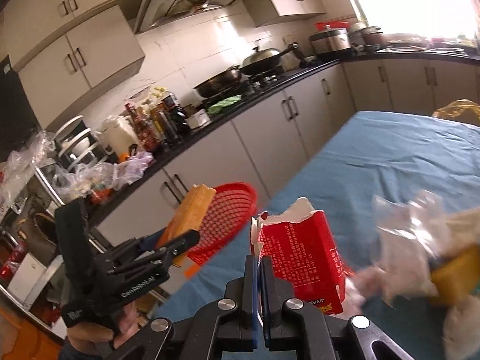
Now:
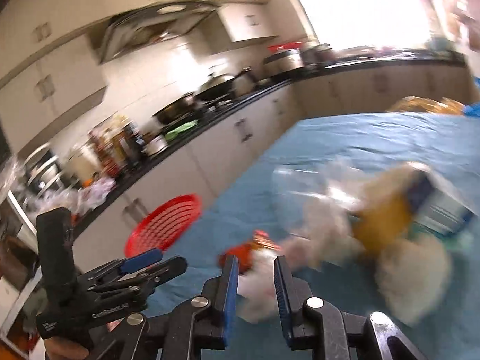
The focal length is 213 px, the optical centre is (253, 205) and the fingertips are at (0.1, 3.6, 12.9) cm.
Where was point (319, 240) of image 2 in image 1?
[398, 278]
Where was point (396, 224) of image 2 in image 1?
[471, 279]
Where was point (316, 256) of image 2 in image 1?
[393, 291]
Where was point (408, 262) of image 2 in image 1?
[471, 316]
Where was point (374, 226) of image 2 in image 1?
[452, 276]
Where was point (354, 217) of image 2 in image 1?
[434, 260]
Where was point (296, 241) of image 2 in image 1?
[374, 272]
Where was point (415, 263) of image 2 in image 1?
[475, 317]
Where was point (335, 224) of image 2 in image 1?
[419, 266]
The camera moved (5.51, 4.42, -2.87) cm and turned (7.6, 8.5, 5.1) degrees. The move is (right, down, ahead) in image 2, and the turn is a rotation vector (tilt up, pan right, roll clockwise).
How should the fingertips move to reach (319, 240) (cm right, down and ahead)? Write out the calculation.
Match in image 1: (398, 278)
Lens distortion: too large to triangulate
Depth ~ 19.0 cm
Right of the camera ~ 6.1 cm
Down from the camera ~ 3.2 cm
From the fingertips = (right, down, depth) - fingertips = (6.1, 3.2, 19.0) - (0.1, 3.6, 12.9) = (6.0, -0.4, 6.1) cm
Between the fingers? no
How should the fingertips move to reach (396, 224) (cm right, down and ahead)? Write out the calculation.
Match in image 1: (471, 279)
Lens distortion: too large to triangulate
Depth ~ 14.8 cm
Right of the camera ~ 11.9 cm
Down from the camera ~ 1.6 cm
From the fingertips = (right, down, depth) - fingertips = (11.9, 1.6, 14.8) - (0.1, 3.6, 12.9) = (11.8, -2.0, 1.9) cm
Between the fingers? no
